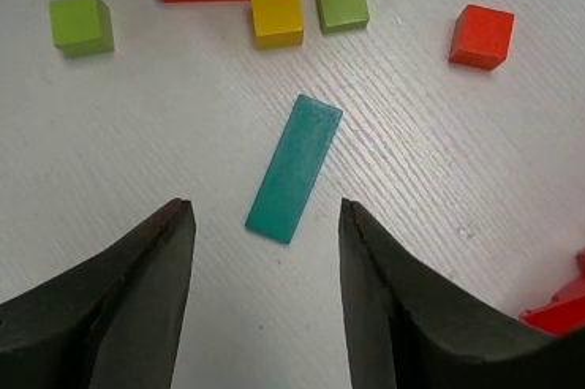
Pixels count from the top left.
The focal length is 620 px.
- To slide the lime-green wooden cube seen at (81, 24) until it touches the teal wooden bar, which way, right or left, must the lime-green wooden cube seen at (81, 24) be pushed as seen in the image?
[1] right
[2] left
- [1] right
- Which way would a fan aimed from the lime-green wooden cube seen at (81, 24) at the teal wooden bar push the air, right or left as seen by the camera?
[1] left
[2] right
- [2] right
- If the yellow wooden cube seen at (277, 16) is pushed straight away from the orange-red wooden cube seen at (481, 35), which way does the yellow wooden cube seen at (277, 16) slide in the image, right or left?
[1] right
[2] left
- [2] left
